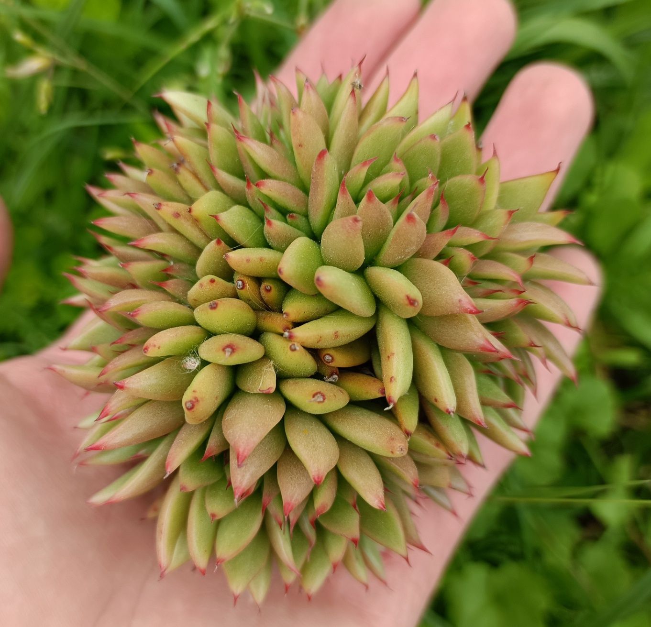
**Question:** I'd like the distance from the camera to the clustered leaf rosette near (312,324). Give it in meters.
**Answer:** approx. 0.132 m

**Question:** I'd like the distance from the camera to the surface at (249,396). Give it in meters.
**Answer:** approx. 0.134 m

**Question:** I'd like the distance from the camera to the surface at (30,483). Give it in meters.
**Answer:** approx. 0.156 m

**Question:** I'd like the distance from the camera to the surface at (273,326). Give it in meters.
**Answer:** approx. 0.136 m

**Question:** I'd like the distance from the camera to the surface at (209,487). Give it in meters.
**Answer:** approx. 0.140 m

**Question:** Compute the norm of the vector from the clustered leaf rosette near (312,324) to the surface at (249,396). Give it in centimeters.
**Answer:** approx. 1.5 cm

